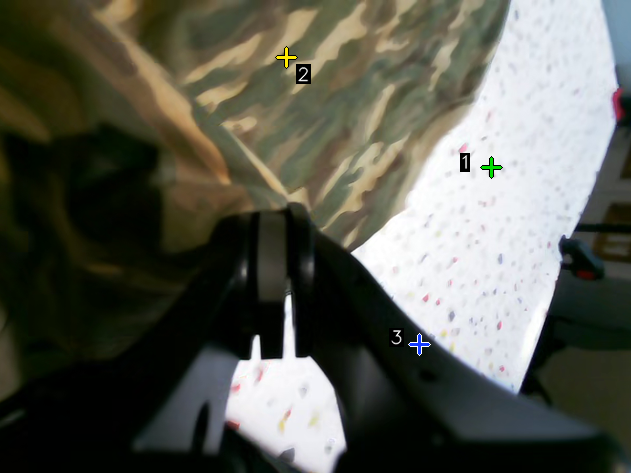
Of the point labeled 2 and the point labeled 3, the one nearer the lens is the point labeled 3.
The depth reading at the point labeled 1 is 43.5 cm.
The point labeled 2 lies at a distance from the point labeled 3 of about 21.1 cm.
